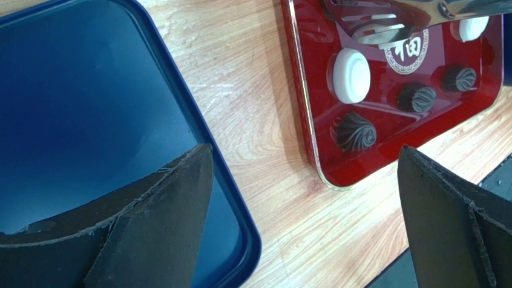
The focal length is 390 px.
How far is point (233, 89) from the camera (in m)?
0.233
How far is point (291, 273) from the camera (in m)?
0.283
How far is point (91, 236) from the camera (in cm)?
6.6
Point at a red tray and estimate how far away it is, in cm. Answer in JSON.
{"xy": [303, 81], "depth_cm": 24.2}
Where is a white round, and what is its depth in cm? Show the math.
Position in the image: (351, 75)
Edges: (351, 48), (351, 103)
Span in pixels = 103 - 48 = 55 px
Physical span ≈ 3.8 cm
Depth = focal length × physical span / span in pixels = 390 × 3.8 / 55 = 26.9 cm
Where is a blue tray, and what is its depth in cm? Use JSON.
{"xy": [51, 132], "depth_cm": 17.8}
